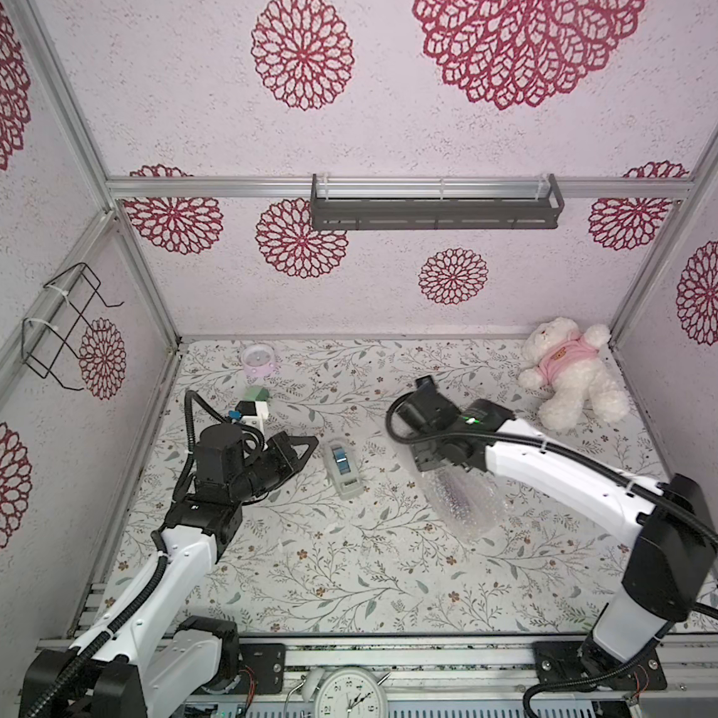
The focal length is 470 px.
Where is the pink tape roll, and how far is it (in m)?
(261, 364), 1.151 m
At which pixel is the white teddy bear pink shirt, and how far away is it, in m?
(565, 361), 1.070 m
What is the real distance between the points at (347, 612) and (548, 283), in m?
0.876
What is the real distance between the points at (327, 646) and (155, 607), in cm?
40.8
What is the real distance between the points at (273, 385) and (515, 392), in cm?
58.7
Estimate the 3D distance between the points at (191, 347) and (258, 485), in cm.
66.4
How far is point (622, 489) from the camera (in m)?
0.478
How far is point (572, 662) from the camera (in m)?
0.755
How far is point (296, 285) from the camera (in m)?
1.159
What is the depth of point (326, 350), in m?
1.213
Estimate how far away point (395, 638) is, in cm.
78.1
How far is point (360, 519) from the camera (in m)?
0.922
